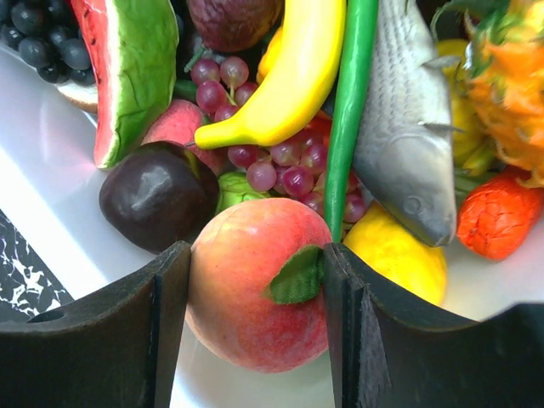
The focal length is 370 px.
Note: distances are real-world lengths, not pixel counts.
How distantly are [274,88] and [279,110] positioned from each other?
0.011 m

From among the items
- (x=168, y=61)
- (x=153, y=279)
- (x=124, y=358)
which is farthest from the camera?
(x=168, y=61)

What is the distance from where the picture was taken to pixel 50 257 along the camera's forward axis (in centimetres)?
16.5

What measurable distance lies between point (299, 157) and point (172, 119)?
0.275 feet

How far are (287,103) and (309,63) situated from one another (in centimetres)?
2.2

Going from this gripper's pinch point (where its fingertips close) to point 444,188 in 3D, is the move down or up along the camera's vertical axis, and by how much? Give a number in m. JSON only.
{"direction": "up", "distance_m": 0.026}

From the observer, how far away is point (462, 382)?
5.0 cm

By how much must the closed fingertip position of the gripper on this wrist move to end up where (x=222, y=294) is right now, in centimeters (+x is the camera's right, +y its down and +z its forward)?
(-1.2, 1.3, -2.2)

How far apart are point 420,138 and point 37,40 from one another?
23.2cm

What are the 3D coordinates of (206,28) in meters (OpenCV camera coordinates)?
(-0.036, -0.097, 0.204)

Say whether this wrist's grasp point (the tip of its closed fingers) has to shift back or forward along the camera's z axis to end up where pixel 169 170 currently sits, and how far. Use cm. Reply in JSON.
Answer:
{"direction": "forward", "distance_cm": 4.5}

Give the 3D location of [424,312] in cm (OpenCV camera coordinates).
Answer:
(3.2, 2.2, 7.5)

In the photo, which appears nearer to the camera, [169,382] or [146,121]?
[169,382]

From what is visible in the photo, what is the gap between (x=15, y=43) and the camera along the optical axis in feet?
0.754

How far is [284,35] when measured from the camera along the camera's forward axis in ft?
0.628

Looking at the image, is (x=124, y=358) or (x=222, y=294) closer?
(x=124, y=358)

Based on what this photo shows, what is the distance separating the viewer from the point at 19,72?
23.8cm

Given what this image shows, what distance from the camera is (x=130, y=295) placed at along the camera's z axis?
88 mm

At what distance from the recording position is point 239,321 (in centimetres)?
12.7

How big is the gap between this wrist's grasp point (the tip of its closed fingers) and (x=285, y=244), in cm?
2.0

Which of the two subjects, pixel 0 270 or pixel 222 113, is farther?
pixel 0 270

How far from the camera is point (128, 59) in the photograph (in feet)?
0.634

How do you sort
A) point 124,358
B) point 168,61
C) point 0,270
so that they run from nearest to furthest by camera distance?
point 124,358
point 168,61
point 0,270

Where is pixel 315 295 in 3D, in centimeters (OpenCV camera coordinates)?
(1.6, 3.3, 13.4)

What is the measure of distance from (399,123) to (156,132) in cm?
14.2

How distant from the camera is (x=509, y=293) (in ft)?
0.553

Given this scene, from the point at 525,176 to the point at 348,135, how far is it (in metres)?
0.091
